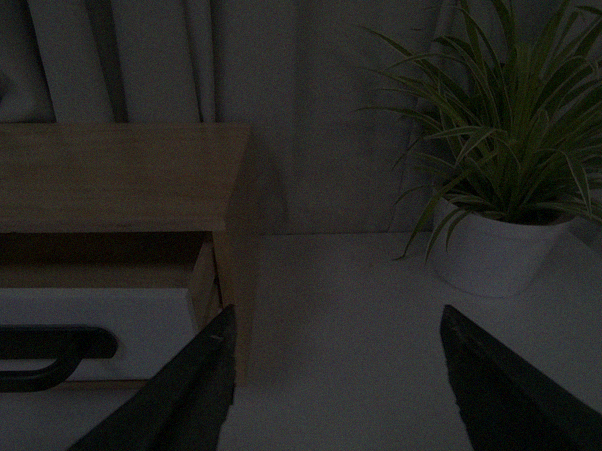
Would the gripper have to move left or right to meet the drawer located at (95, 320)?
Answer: left
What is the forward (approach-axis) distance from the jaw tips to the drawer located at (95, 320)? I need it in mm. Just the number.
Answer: 103
